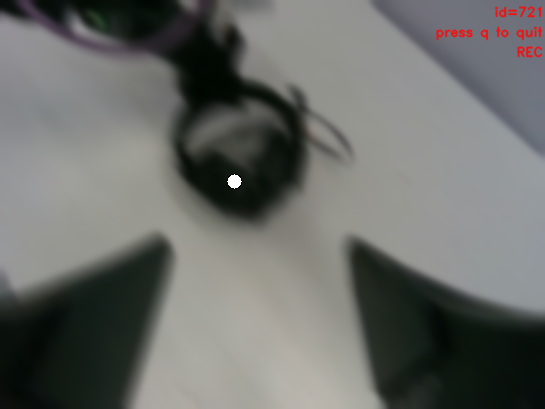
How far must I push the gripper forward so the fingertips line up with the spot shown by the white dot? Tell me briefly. Something like 0.173 m.
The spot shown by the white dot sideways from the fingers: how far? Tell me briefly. Roughly 0.037 m to the left.
